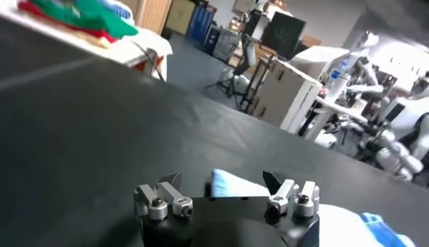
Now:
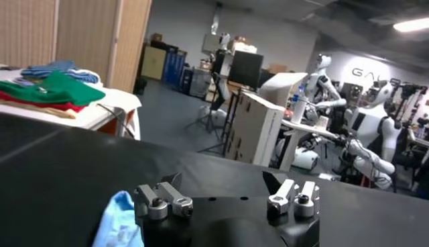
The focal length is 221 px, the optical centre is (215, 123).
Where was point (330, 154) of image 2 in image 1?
[348, 142]
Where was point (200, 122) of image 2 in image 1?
[221, 85]
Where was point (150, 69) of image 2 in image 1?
[176, 21]
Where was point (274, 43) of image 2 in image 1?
[313, 13]
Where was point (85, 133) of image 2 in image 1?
[119, 67]
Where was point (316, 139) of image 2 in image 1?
[341, 123]
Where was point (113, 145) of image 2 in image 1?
[149, 84]
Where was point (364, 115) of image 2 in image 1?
[403, 107]
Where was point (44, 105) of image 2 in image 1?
[77, 27]
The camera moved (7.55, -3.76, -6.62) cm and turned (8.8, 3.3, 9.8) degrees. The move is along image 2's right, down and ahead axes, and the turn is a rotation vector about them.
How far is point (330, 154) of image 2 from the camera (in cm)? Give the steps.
In image 1: (348, 142)
Lens distortion: small
Corrected for the turn = (348, 142) rotated by (-8.8, -3.3, -9.8) degrees = (337, 154)
Parallax in x = 337 − 330 = 7 px, too small to triangulate
Depth by eye ≈ 378.9 cm
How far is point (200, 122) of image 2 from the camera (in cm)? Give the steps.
In image 1: (221, 85)
Lens distortion: small
Corrected for the turn = (221, 85) rotated by (-8.8, -3.3, -9.8) degrees = (205, 120)
Parallax in x = 205 − 200 = 5 px, too small to triangulate
Depth by eye ≈ 385.4 cm
